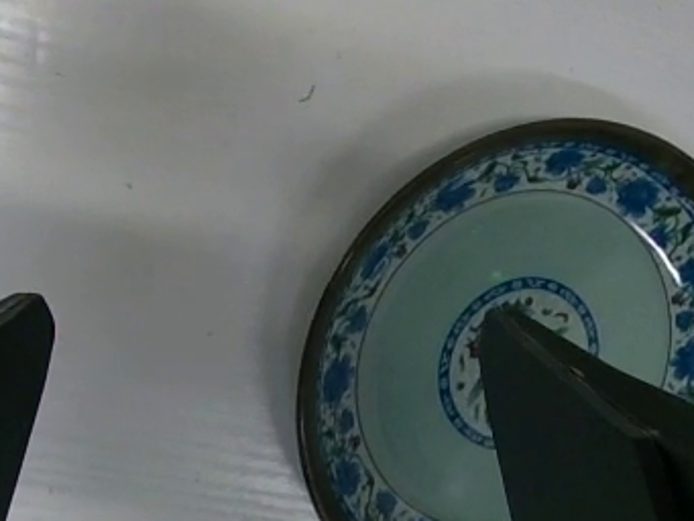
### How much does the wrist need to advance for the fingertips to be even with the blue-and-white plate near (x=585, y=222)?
2.7 inches.

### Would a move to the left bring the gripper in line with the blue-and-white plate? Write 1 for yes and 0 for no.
0

